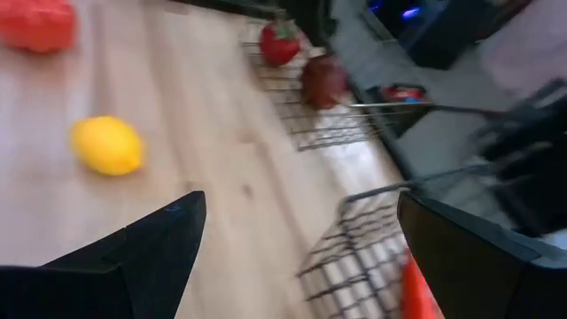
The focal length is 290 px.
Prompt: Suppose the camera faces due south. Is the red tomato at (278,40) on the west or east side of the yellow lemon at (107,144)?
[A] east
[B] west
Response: B

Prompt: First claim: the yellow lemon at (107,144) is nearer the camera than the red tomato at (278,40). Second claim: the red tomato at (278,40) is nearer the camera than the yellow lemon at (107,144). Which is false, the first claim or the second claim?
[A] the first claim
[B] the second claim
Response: B

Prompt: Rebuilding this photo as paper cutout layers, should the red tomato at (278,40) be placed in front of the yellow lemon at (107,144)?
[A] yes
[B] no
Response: B

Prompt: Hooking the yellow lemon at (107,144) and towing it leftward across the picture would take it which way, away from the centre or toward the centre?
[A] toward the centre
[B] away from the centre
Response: B

